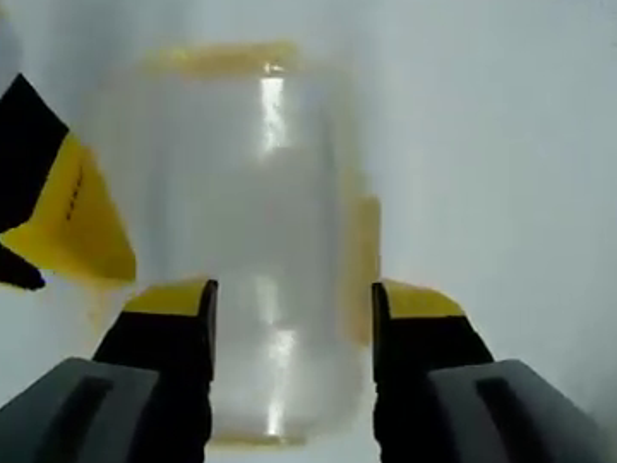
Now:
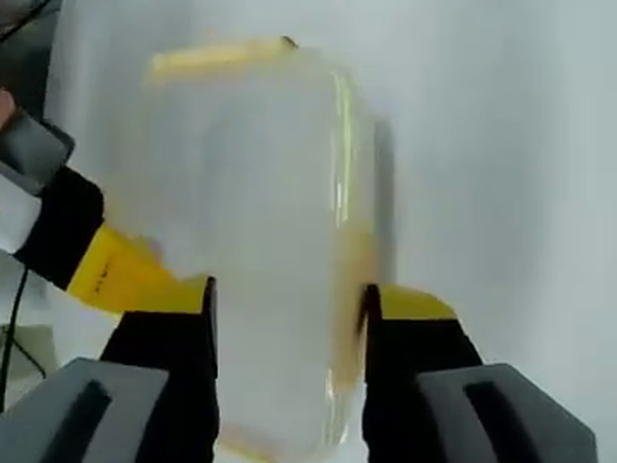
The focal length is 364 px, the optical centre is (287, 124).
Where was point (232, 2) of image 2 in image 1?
[171, 10]
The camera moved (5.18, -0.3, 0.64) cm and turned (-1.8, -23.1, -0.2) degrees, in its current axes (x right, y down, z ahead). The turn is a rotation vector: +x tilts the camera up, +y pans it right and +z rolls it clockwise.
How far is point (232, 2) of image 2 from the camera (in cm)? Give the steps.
Same point in image 1: (171, 10)
Lens distortion: too large to triangulate
Depth by eye ≈ 22.1 cm
